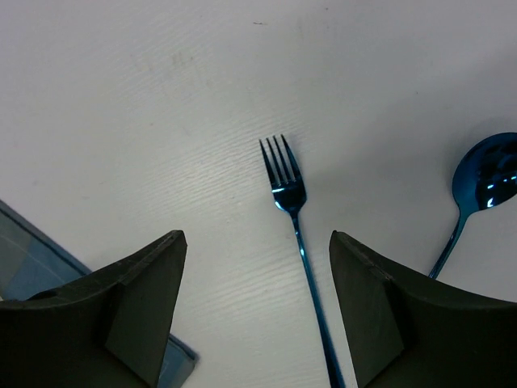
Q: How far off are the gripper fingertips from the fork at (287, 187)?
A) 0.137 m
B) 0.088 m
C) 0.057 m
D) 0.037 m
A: B
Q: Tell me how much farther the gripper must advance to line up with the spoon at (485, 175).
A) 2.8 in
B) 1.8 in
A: B
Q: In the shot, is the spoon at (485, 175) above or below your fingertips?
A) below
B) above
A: B
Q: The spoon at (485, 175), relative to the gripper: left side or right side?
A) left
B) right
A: B
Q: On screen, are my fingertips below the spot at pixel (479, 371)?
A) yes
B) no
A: B
